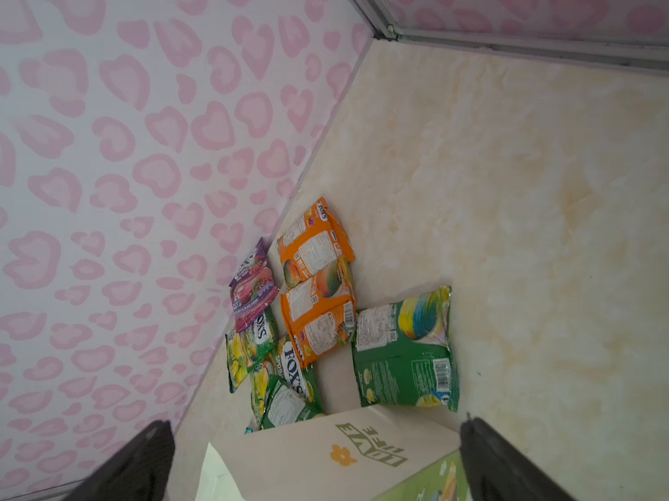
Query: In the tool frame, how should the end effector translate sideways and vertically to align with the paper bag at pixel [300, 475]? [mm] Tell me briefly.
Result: It's 10 millimeters left and 139 millimeters down.
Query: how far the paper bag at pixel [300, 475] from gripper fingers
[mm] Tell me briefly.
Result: roughly 156 millimeters
